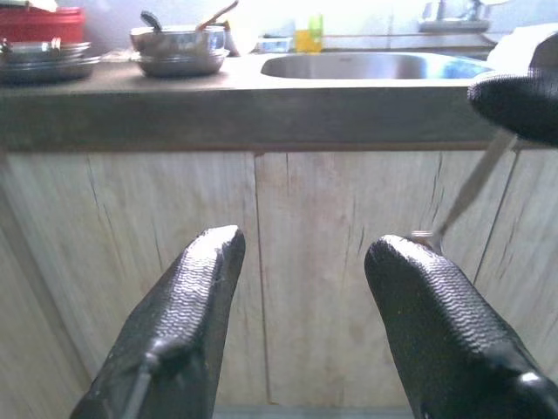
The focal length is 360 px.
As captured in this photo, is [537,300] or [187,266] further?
[537,300]

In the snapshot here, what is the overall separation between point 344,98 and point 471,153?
204 mm

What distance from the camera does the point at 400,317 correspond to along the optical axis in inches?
3.19

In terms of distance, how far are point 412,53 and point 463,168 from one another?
487mm

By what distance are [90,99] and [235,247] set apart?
0.490 meters

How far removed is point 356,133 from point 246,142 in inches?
6.05

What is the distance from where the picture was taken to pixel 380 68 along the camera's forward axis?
91.0cm

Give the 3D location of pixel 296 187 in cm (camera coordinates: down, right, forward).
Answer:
(-3.3, 2.4, 55.2)

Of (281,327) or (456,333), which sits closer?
(456,333)

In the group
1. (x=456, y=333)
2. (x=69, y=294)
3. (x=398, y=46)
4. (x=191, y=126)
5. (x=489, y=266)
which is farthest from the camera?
(x=398, y=46)

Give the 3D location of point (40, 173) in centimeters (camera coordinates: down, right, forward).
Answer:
(-5.6, -38.4, 56.9)

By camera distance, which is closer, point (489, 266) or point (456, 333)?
point (456, 333)

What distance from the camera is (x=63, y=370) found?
0.756m

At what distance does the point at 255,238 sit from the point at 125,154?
243mm

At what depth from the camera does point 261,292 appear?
0.675 m

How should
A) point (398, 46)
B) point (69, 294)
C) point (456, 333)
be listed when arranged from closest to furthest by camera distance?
1. point (456, 333)
2. point (69, 294)
3. point (398, 46)

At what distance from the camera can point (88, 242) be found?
0.640 m

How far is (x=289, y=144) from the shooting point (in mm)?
506

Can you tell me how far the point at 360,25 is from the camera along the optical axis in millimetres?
926

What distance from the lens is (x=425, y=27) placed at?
83.1 centimetres

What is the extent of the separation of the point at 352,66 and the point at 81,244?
74.9 centimetres

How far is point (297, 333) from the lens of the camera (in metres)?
0.730

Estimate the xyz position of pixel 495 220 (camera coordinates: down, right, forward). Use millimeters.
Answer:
(19, 343, 562)
